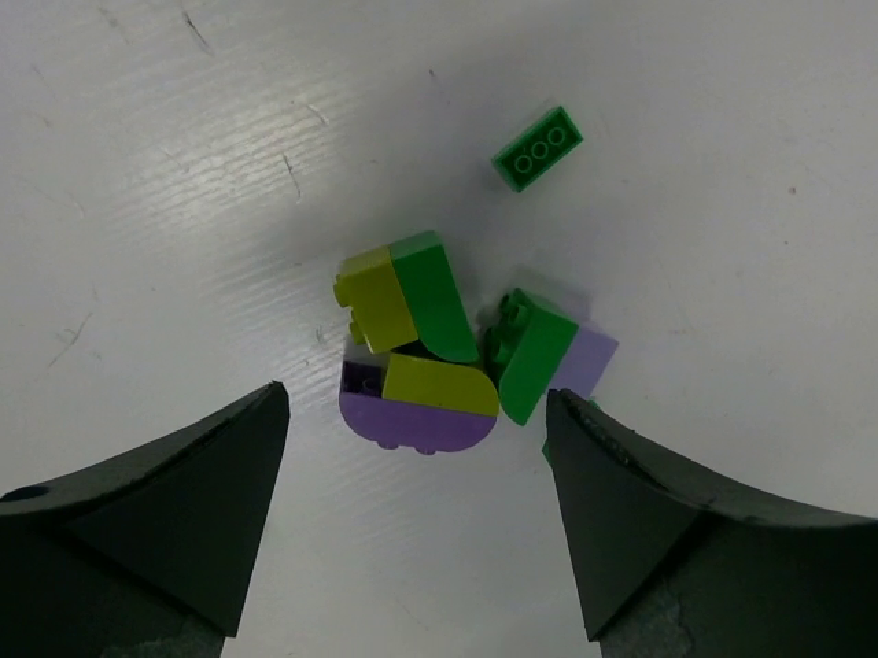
Could you tell me whether the dark green lego at x=535, y=151 would fit into a gap 4 centimetres wide? (yes/no)
yes
What is the longest dimension of the dark green lego at x=535, y=151? A rough figure will do. Say it as you would aloud.
three centimetres
What's the depth to the dark green lego at x=535, y=151? A rough figure will do. Say it as you would aloud.
twenty-one centimetres
